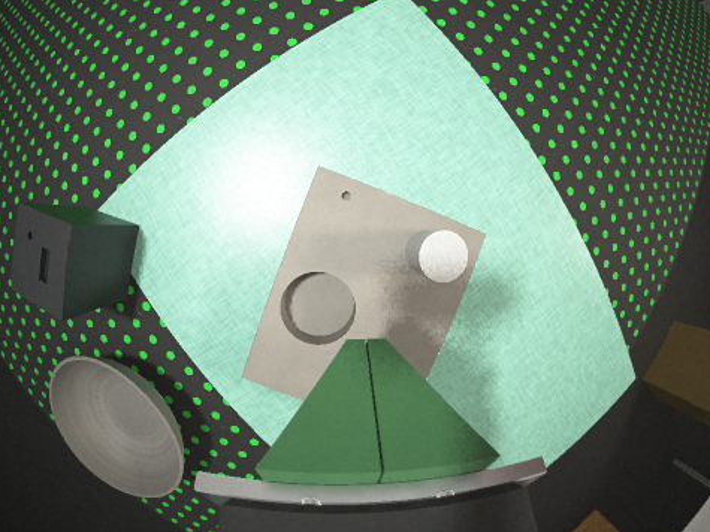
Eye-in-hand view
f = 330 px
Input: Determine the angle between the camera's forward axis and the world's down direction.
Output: roughly 7°
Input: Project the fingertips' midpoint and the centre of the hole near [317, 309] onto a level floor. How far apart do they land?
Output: roughly 2.2 centimeters
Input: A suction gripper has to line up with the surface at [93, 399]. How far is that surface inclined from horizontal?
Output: roughly 40°
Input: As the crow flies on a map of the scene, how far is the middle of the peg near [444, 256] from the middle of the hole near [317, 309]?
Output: roughly 7.7 centimeters
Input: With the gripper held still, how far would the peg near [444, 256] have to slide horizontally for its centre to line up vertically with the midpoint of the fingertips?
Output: roughly 5.6 centimeters
